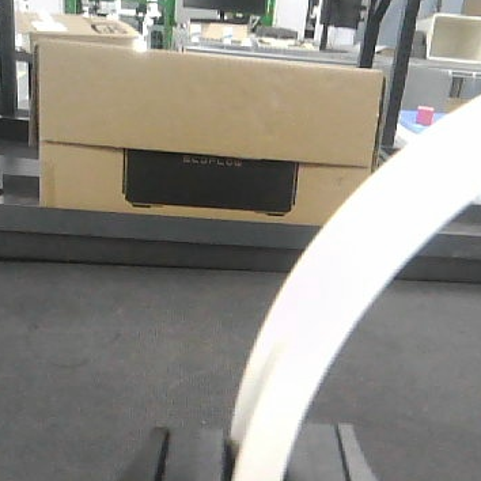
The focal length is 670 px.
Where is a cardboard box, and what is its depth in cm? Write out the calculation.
Location: (174, 133)
Opposite edges: (39, 122), (375, 152)
Size in pixels = sqrt((375 - 39)**2 + (152 - 122)**2) = 337 px
Physical size ~ 45.0 cm
Depth = focal length * physical size / size in pixels = 670 * 45.0 / 337 = 89.5 cm
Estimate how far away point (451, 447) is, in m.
0.634
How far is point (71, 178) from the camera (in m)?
0.898
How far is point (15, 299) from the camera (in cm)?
82.2
